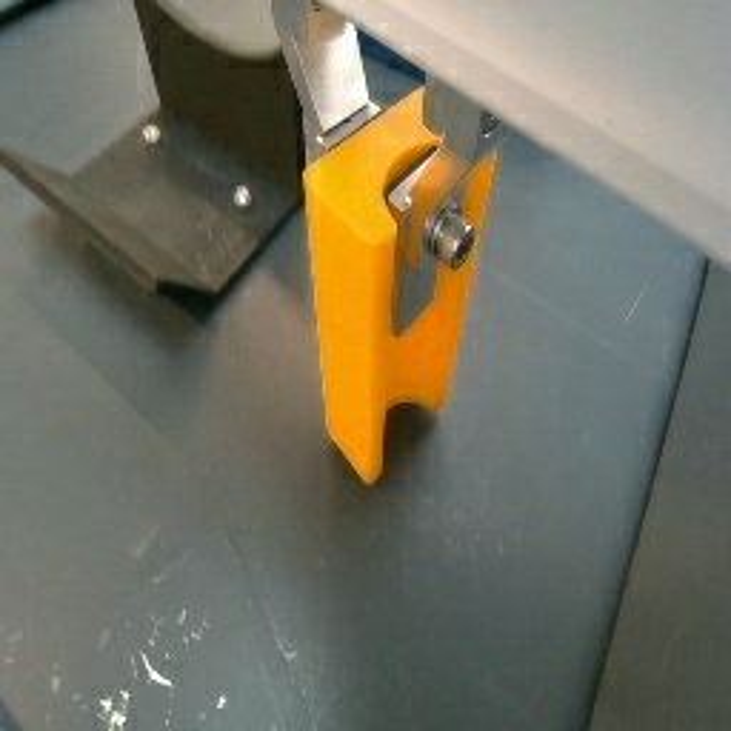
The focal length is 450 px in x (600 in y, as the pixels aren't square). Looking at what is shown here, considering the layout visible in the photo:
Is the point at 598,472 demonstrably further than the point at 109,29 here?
No

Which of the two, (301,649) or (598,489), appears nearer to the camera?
(301,649)

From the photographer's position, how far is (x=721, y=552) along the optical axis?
0.503 ft

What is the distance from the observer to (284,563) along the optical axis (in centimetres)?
17.6

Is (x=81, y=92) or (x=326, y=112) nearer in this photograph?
(x=326, y=112)

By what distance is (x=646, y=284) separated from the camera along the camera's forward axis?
24.6 cm

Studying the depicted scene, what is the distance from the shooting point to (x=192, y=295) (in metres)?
0.234

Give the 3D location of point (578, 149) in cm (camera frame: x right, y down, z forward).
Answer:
(3.3, -2.4, 6.7)

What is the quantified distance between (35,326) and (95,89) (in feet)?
0.529

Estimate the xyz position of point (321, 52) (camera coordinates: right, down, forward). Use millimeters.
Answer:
(-10, -67, 126)

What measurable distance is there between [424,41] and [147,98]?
0.295 meters

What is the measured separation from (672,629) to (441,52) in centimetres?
15.8

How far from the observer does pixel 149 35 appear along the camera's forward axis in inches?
10.29

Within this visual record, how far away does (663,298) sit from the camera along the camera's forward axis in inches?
9.52

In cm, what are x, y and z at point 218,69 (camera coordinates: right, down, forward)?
(-7.6, -12.2, 24.3)

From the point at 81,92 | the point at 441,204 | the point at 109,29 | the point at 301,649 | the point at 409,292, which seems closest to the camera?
the point at 441,204

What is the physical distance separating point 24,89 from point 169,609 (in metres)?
0.304

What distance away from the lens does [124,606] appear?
167mm

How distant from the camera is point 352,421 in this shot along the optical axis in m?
0.176

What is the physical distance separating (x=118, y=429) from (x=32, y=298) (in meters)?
0.084

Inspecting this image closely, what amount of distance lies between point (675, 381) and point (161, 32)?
0.312 metres

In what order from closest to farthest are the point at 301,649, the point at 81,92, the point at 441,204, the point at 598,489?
the point at 441,204
the point at 301,649
the point at 598,489
the point at 81,92

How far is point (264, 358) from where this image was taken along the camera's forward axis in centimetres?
21.8
